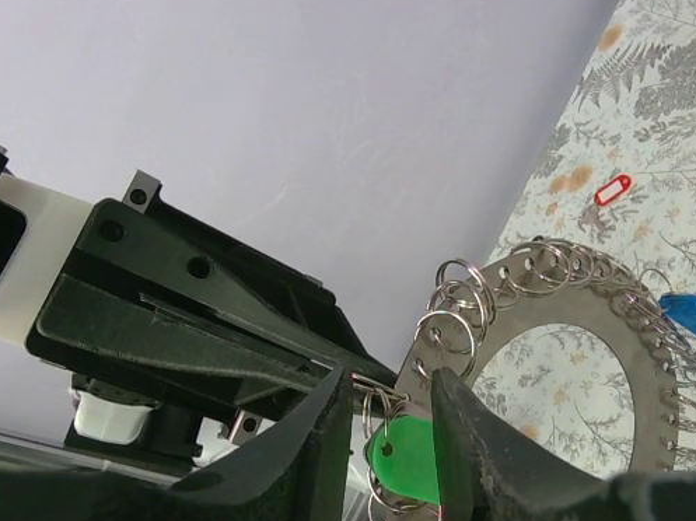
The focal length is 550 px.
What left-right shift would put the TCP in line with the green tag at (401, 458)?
Right: 0.2 cm
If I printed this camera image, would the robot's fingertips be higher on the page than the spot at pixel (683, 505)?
Yes
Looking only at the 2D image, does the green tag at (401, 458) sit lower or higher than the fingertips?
Lower
